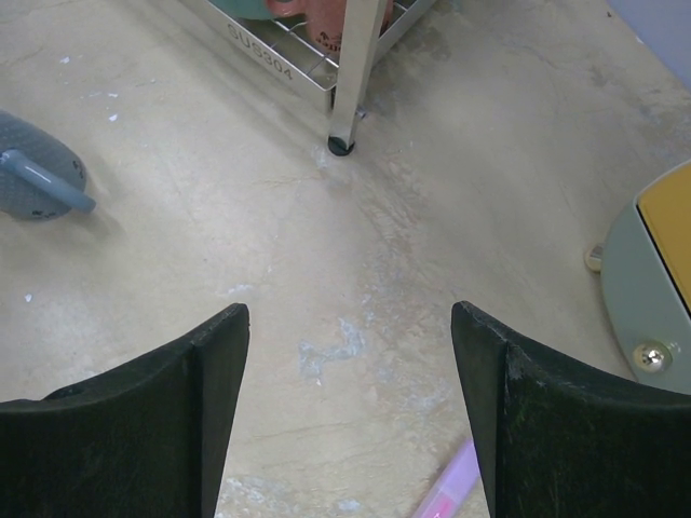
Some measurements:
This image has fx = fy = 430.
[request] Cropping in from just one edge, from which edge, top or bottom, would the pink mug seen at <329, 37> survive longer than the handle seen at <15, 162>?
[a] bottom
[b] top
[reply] [a] bottom
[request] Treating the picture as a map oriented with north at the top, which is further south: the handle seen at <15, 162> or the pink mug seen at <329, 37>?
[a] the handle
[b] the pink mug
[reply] [a] the handle
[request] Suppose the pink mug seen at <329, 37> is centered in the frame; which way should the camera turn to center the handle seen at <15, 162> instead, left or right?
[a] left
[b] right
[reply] [a] left
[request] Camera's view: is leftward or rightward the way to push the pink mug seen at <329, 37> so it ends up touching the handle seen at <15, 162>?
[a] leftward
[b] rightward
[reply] [a] leftward
